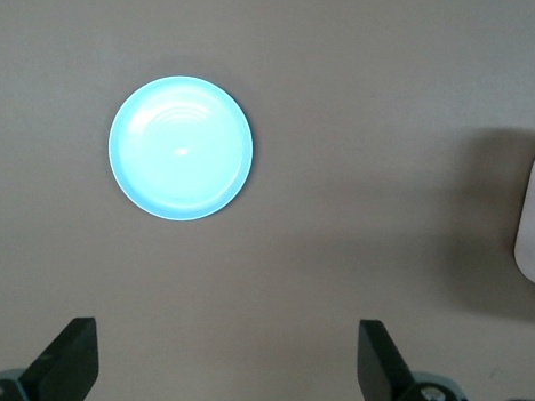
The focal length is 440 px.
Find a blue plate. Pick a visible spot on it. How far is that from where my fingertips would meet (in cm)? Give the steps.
Where the fingertips would meet: pixel (227, 344), depth ≈ 16.4 cm
Blue plate: pixel (181, 133), depth ≈ 58.0 cm
Forward = object depth - fingertip depth = 58.0 - 16.4 = 41.6 cm
Right of the fingertips ≈ -8.6 cm
Down from the fingertips ≈ -12.0 cm
Straight-line distance = √(forward² + right² + down²) = √(41.6² + (-8.6)² + (-12.0)²) = 44.1 cm
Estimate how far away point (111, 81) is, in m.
0.580
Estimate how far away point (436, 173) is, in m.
0.590
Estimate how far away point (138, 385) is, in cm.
61.6
